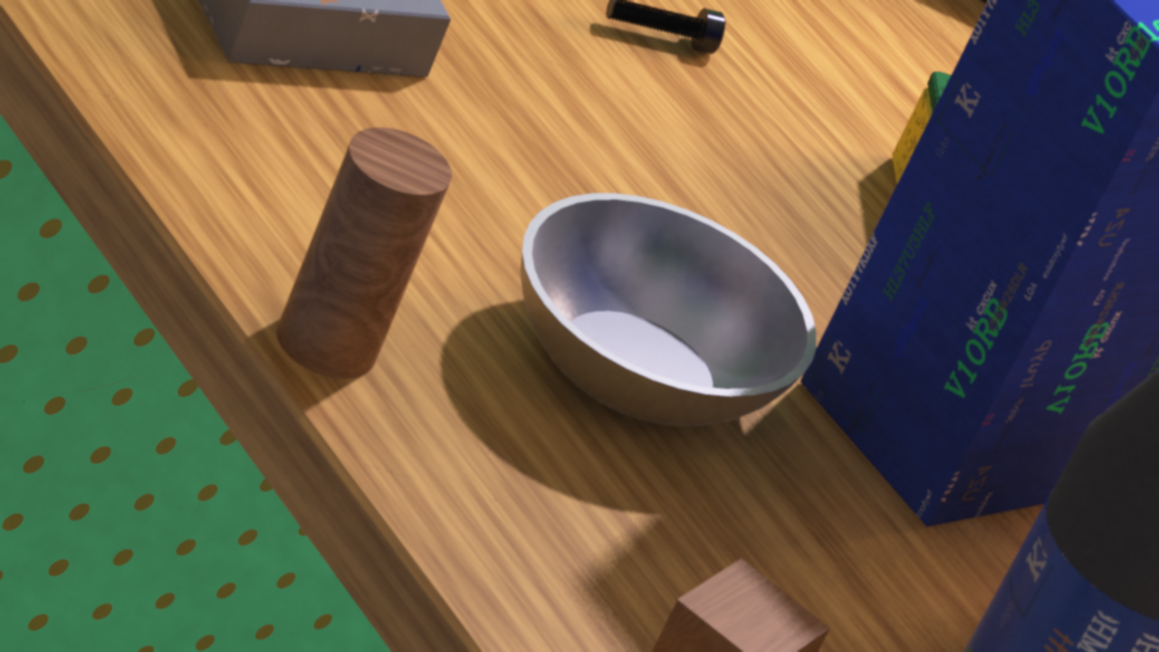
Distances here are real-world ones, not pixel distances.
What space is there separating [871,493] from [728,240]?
92mm

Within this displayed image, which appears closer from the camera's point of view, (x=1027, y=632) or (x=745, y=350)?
(x=1027, y=632)

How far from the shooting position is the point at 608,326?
49.47 inches

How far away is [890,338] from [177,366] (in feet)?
2.775

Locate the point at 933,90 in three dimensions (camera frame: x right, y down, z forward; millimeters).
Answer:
(120, -80, 1376)

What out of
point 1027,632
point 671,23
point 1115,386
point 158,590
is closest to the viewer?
point 1027,632

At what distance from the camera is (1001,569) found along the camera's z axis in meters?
1.236

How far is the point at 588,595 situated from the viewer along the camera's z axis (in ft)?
3.789

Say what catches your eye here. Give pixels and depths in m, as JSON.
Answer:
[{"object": "cylinder", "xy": [363, 252], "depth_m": 1.166}]

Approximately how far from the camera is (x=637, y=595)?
1.163 m

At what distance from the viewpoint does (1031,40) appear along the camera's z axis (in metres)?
1.181

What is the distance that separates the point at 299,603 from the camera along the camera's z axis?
87.82 inches

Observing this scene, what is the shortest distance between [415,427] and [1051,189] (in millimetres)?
198

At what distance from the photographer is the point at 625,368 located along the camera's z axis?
119.1 cm

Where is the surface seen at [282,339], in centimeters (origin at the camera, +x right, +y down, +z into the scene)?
(-8.7, 0.4, 119.5)

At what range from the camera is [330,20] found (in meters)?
1.308

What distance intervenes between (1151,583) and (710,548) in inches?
7.58

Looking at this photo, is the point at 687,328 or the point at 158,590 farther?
the point at 158,590
